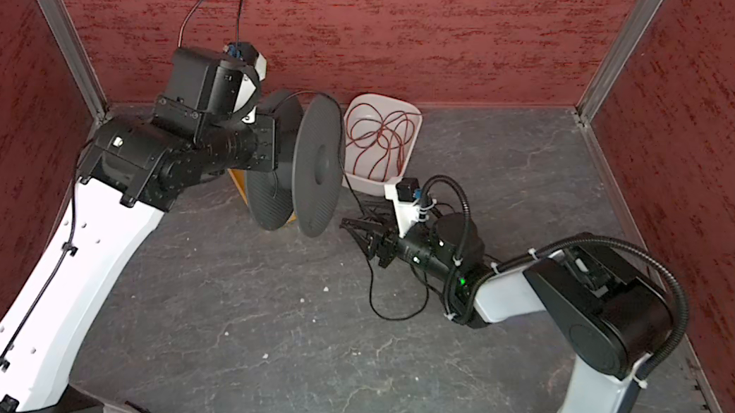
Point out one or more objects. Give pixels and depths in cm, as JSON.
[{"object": "red thin cable", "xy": [390, 130], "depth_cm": 117.8}]
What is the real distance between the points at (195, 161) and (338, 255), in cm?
58.2
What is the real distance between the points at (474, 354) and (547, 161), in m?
0.49
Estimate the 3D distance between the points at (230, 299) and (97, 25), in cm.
65.4
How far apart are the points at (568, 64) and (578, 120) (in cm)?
16.0
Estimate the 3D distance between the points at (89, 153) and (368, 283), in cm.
63.8
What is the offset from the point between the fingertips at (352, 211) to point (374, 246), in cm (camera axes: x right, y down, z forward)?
3.2, 4.9, -6.8
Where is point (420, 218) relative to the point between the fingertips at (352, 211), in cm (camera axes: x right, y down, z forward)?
10.3, 0.2, -8.1
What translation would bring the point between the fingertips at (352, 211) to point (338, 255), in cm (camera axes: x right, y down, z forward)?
-2.0, 9.8, 10.6
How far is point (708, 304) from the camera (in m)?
0.89
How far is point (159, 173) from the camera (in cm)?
43.0
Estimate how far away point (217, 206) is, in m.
1.06
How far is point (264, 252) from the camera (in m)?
0.99
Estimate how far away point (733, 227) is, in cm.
82.9
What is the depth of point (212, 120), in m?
0.50
